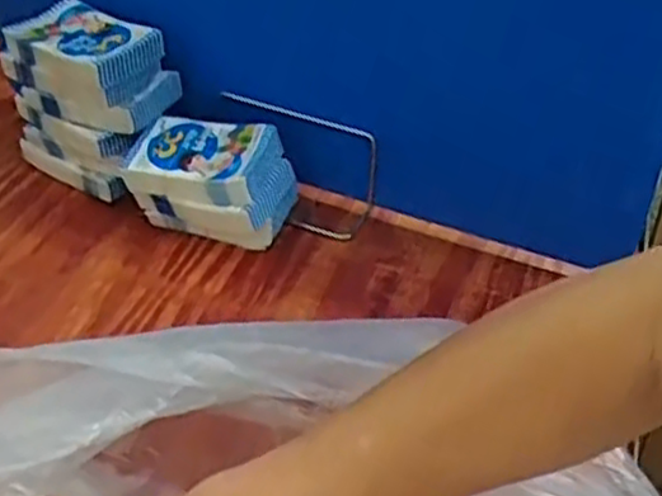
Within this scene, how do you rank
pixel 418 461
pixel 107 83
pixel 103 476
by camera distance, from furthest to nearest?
pixel 107 83 → pixel 103 476 → pixel 418 461

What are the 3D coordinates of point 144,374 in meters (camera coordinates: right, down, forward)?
(-0.086, 0.059, 0.400)

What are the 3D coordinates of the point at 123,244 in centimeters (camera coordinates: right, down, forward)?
(-16.5, -0.3, 68.1)

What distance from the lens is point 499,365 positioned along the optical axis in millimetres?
352

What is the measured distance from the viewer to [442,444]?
0.350 m

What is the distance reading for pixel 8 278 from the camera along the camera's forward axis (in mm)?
650

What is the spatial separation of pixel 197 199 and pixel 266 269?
7.5cm

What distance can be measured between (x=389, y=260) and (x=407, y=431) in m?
0.324

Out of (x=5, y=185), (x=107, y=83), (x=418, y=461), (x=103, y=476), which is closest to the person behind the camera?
(x=418, y=461)

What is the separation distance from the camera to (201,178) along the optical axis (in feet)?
2.095

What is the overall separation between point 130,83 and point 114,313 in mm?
184

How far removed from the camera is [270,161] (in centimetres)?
66.4

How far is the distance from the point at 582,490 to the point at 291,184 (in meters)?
0.359

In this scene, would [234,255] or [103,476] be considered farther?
[234,255]

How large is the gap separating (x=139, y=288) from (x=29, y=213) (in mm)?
145

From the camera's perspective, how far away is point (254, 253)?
2.193ft

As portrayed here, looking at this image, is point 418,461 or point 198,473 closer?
point 418,461

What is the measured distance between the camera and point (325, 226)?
2.288 ft

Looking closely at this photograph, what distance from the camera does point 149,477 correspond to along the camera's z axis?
0.488 m

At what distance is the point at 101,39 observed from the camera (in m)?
0.663

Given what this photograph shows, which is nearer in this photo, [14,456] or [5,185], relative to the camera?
[14,456]

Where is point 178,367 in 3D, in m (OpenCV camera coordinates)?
(-0.072, 0.056, 0.404)
